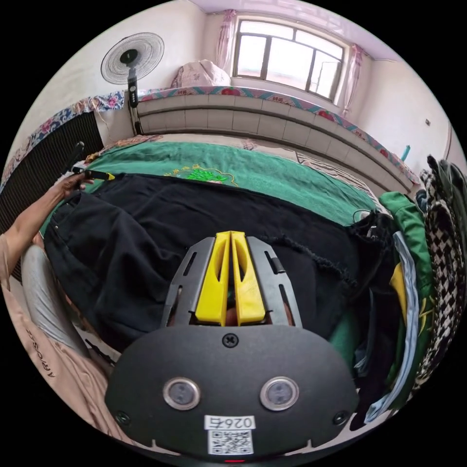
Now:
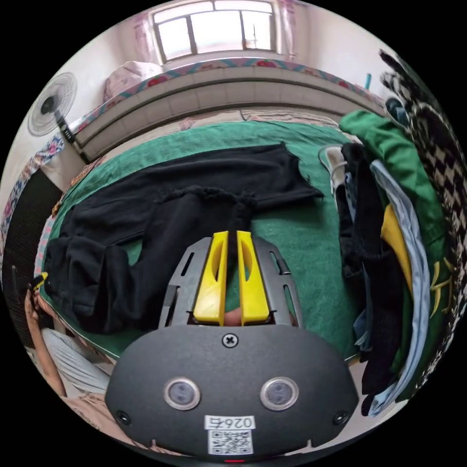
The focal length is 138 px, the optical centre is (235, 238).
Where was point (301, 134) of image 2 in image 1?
[342, 192]
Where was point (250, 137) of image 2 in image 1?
[305, 181]
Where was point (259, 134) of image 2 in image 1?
[311, 180]
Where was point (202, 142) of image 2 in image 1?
[265, 168]
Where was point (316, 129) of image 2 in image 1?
[354, 191]
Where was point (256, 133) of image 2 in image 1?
[310, 178]
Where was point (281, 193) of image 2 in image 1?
[324, 235]
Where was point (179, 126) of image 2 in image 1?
[242, 144]
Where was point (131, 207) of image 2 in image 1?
[192, 195]
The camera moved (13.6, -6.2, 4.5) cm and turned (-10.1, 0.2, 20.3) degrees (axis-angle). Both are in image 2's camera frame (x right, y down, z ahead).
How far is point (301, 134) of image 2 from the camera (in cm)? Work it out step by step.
In image 1: (342, 192)
Lens distortion: too large to triangulate
Depth ≈ 46.7 cm
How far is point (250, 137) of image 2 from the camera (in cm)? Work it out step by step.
In image 1: (305, 181)
Lens distortion: too large to triangulate
Depth ≈ 46.7 cm
